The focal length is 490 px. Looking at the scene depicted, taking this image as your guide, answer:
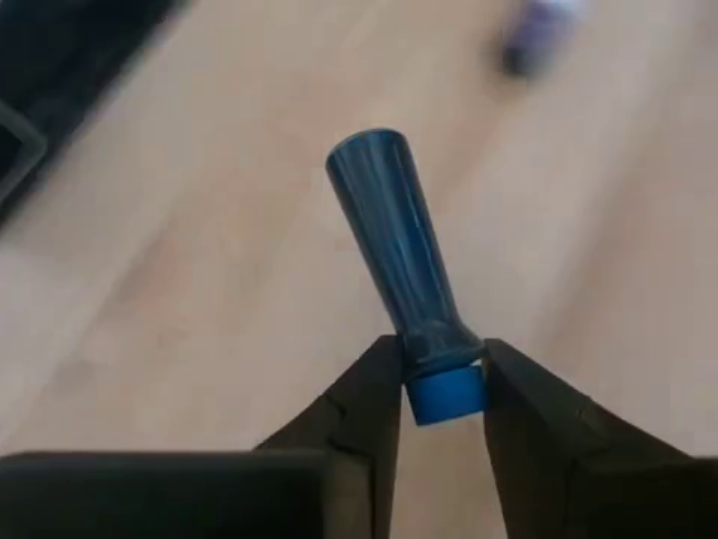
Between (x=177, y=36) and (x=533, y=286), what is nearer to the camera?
(x=533, y=286)

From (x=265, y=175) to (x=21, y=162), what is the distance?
8.8 cm

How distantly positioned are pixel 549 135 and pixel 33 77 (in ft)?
0.620

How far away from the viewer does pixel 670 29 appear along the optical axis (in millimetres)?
180

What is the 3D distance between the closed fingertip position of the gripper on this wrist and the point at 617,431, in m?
0.049

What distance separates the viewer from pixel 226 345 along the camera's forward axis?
16.7 centimetres

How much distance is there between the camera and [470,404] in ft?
0.301

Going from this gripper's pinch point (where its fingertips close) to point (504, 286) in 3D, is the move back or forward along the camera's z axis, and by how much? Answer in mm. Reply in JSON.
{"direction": "forward", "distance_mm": 51}

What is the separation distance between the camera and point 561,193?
16.6 cm

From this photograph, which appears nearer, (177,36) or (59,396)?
(59,396)

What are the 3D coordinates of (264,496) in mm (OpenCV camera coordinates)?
(-7, 16, 34)

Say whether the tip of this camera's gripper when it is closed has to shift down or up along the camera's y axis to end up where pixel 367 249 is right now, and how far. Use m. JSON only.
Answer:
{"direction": "up", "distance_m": 0.023}

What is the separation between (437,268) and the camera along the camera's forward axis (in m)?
0.103

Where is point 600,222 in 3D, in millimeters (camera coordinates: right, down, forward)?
(84, -16, 160)

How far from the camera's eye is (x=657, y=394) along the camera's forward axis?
141 mm

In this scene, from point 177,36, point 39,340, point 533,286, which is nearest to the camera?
point 533,286

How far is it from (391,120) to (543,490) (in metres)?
0.149

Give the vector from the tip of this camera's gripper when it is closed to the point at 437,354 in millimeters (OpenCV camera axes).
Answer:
(-5, -2, -13)

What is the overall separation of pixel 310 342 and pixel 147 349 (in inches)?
2.22

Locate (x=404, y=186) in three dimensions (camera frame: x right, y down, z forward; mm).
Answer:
(10, -18, 107)

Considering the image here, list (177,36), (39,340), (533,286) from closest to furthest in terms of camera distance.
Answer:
(533,286) < (39,340) < (177,36)

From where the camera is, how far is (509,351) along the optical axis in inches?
3.72

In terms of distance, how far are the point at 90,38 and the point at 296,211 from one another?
4.51 inches

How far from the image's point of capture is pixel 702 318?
14.5 cm

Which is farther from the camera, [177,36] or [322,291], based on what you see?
[177,36]

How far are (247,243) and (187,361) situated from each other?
45mm

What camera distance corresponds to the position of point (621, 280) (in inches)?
6.02
